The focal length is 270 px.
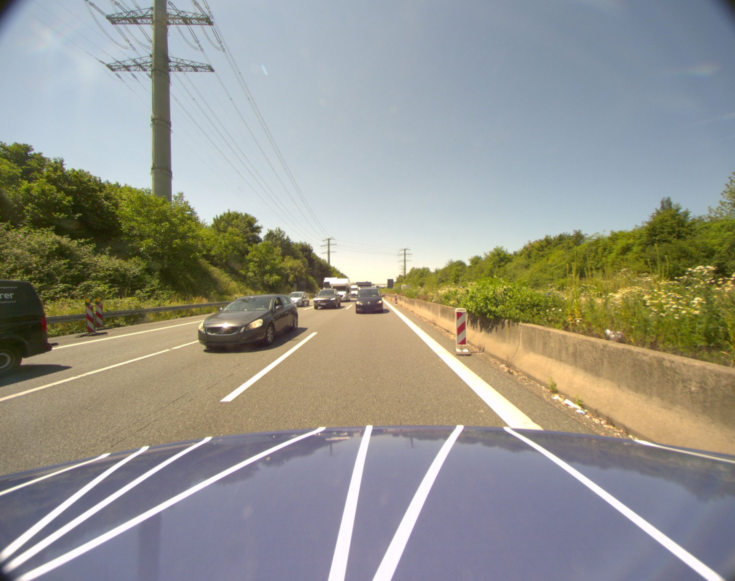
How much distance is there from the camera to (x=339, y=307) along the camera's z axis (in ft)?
81.4

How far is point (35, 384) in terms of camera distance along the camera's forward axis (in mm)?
5264

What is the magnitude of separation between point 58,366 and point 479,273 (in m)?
71.7

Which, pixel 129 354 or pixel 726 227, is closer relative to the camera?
pixel 129 354

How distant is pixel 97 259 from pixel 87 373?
17451 millimetres

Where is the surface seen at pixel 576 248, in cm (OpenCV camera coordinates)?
(2695, -538, 3444)

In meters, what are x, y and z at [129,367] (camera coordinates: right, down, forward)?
(-5.53, 1.78, 6.28)

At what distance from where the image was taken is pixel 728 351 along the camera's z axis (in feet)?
8.02

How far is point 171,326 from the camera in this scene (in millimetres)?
13900

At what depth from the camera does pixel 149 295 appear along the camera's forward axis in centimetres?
1758

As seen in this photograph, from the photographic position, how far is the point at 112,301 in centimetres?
1543

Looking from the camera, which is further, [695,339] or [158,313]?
[158,313]

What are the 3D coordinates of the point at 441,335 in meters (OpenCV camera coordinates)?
(2.50, 1.53, 9.05)

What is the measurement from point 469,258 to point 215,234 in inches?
2577

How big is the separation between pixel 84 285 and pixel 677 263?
4139 cm

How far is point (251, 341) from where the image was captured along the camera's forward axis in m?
6.86

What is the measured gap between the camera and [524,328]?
482 centimetres

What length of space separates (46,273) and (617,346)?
22.4 meters

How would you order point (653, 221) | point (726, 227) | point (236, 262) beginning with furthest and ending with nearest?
point (236, 262)
point (653, 221)
point (726, 227)

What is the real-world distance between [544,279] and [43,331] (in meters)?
45.2

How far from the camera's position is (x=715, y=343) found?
2726mm

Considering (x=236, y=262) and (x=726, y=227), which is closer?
(x=726, y=227)

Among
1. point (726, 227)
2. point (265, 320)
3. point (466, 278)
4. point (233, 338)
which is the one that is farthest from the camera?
point (466, 278)
